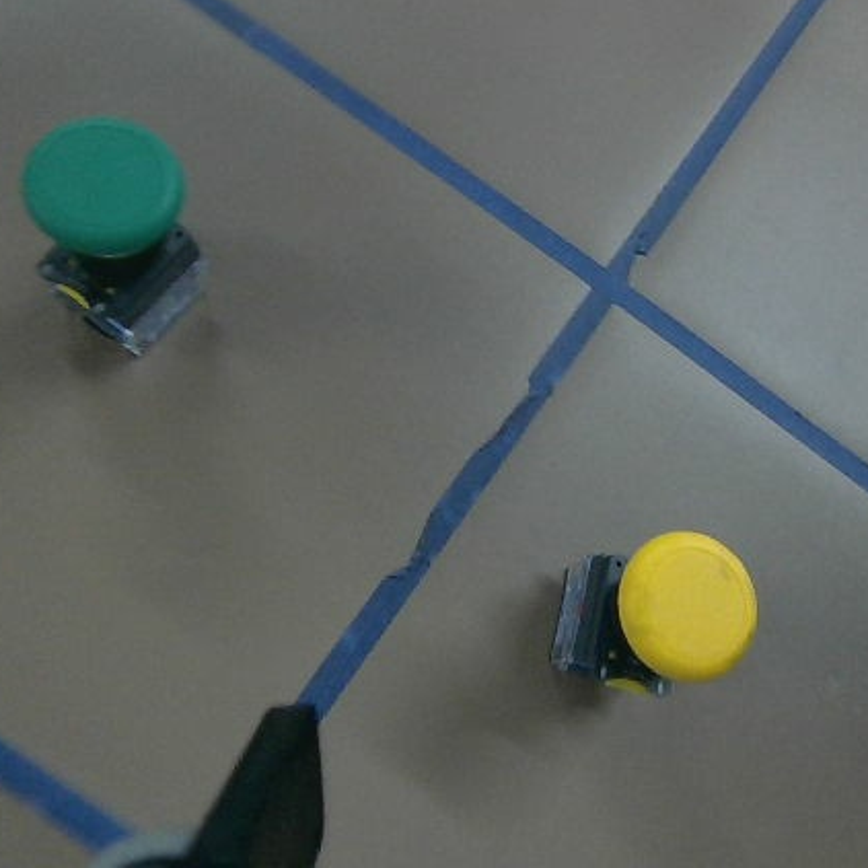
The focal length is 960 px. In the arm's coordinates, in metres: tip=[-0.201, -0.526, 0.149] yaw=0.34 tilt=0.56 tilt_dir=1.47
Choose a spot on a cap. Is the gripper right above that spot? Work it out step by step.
Cap: pixel (685, 589)
Going straight down, the gripper lands at: (451, 743)
Error right in the picture: about 0.046 m
Error up in the picture: about 0.035 m
Picture right, in the arm's axes = (cos(yaw), sin(yaw)) = (cos(0.34), sin(0.34)) = (0.943, 0.333)
Picture up, in the arm's axes = (-sin(yaw), cos(yaw)) = (-0.333, 0.943)
Move = error right * picture right + error up * picture up = 0.046 * (0.943, 0.333) + 0.035 * (-0.333, 0.943) = (0.032, 0.048) m
Goal = tip + move = (-0.201, -0.526) + (0.032, 0.048) = (-0.169, -0.478) m
Distance to move = sqrt(0.032^2 + 0.048^2) = 0.058 m
Lined up (within 0.02 m)? 0.058 >= 0.02, so no
